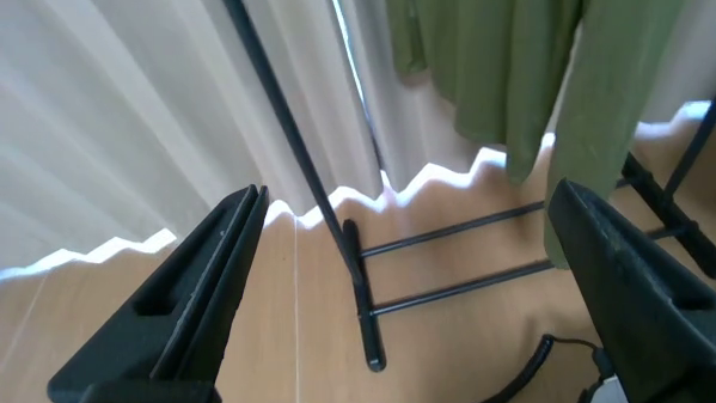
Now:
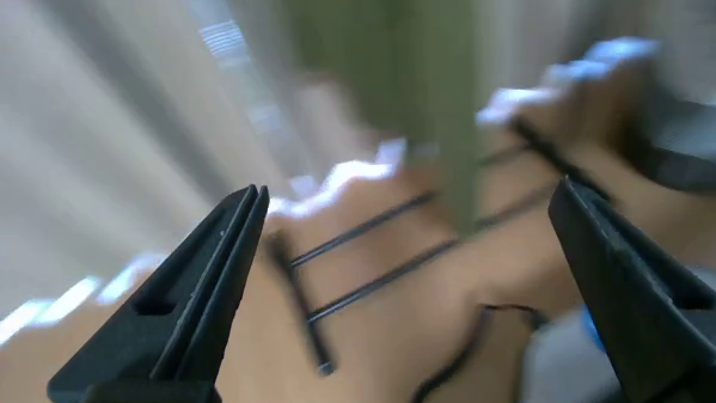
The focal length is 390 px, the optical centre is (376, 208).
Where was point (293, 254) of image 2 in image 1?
[365, 244]
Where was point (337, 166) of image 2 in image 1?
[423, 168]
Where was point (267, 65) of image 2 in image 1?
[380, 60]
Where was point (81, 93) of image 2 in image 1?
[211, 64]
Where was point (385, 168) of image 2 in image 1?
[470, 177]
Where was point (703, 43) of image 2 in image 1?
out of view
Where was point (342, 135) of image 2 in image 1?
[436, 139]
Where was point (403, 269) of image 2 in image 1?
[471, 284]
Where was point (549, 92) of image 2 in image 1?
[664, 128]
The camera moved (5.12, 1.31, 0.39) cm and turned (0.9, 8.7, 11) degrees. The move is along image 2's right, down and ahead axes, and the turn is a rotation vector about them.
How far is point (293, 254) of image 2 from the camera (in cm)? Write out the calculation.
In image 1: (365, 244)
Lens distortion: small
Without the rotation = (365, 244) rotated by (-0.9, -8.7, -11) degrees = (313, 258)
Parallax in x = 313 - 293 = 20 px
Pixels from centre = 313 - 376 = -63 px
Depth = (focal length × move right - pixels from centre × move ahead) / parallax = (390 × 5.12 - (-63) × 0.39) / 20 = (1996.8 - (-24.57)) / 20 = 2021.37 / 20 = 101.1 cm
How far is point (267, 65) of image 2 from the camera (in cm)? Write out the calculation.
In image 1: (380, 60)
Lens distortion: small
Without the rotation = (380, 60) rotated by (-0.9, -8.7, -11) degrees = (293, 72)
Parallax in x = 293 - 267 = 26 px
Pixels from centre = 293 - 376 = -83 px
Depth = (focal length × move right - pixels from centre × move ahead) / parallax = (390 × 5.12 - (-83) × 0.39) / 26 = (1996.8 - (-32.37)) / 26 = 2029.17 / 26 = 78.0 cm
